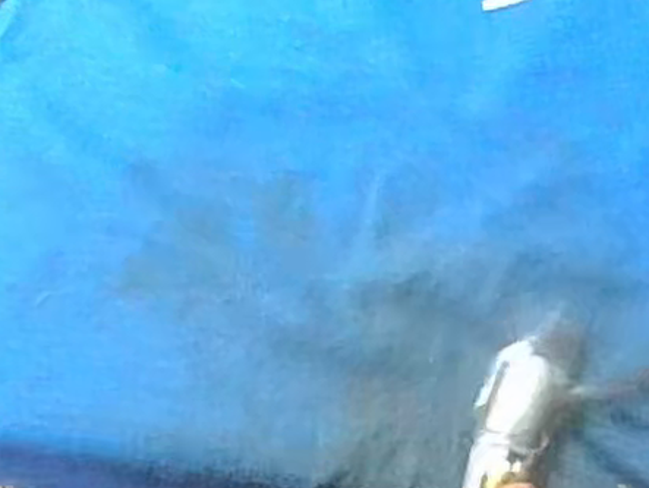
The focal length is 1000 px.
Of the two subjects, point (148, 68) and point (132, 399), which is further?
point (148, 68)

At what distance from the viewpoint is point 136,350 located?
38.7 cm

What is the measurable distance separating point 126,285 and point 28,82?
0.348 ft

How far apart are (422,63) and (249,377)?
0.153 meters

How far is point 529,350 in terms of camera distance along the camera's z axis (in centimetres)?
35.4

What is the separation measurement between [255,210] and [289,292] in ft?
0.127

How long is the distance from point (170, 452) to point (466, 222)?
0.142m

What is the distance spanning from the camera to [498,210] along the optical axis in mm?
397

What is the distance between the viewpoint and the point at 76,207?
41.1 centimetres

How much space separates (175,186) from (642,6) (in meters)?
0.218

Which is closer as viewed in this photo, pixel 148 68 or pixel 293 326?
pixel 293 326

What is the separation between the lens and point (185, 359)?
1.260 feet

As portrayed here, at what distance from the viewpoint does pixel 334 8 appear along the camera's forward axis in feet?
1.442

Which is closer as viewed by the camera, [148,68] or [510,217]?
[510,217]

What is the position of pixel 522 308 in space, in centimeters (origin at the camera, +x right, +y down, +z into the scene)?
(7.3, 2.4, 37.2)

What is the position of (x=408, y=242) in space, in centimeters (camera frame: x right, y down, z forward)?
(3.3, -0.1, 39.4)

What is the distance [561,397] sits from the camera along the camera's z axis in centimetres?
35.9

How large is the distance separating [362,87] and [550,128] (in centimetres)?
8.1

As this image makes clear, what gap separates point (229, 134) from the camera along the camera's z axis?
42.0 cm

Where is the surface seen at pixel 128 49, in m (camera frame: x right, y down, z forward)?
(-0.086, -0.086, 0.437)

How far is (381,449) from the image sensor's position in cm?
36.1
